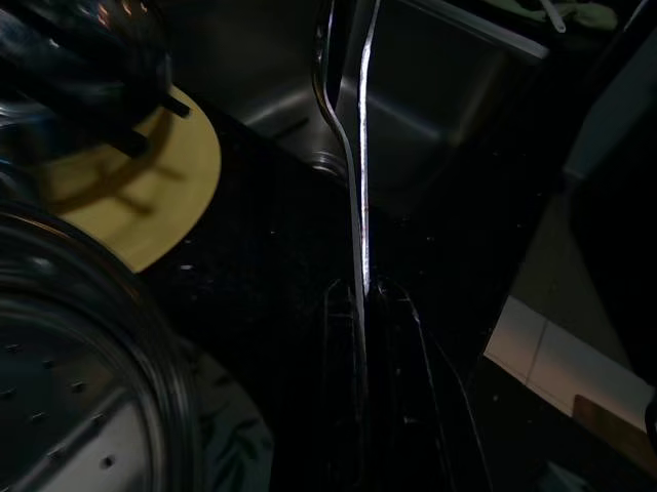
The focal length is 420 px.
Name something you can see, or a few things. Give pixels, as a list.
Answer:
- thin metal handle [363,206]

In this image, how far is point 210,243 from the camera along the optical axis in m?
0.230

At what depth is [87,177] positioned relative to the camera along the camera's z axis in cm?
20.9

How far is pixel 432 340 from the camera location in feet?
0.268

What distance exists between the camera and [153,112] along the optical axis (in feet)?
0.745

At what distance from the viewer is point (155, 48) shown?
8.72 inches

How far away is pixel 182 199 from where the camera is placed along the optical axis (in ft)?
0.745

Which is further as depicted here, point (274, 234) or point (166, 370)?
point (274, 234)

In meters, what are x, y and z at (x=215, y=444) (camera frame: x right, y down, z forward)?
(-0.045, 0.078, 0.163)

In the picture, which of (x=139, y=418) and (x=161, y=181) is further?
(x=161, y=181)

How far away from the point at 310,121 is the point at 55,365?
0.604 m

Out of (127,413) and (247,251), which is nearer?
(127,413)

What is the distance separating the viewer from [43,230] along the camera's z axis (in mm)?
157

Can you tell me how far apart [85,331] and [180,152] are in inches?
5.06

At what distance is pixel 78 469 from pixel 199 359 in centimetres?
5.7

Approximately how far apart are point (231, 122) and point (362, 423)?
0.283 m

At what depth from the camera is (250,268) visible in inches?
8.80

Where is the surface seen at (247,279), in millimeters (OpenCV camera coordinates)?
(-43, 19, 218)
